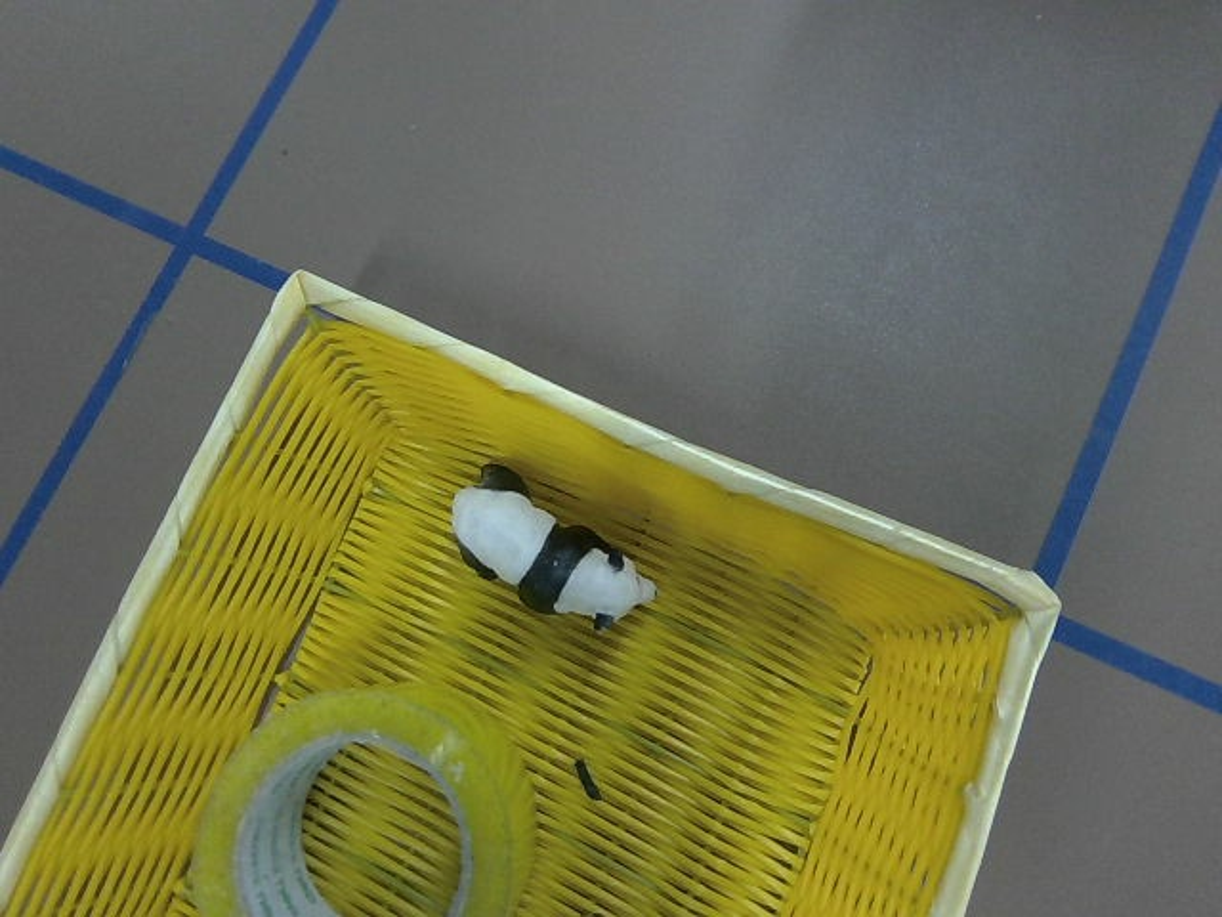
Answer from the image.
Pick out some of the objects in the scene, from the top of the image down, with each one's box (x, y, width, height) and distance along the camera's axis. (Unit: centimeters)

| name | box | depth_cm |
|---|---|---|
| yellow woven basket | [0, 273, 1058, 644] | 33.9 |
| panda figurine | [453, 464, 204, 166] | 31.7 |
| clear tape roll | [191, 688, 344, 229] | 31.6 |

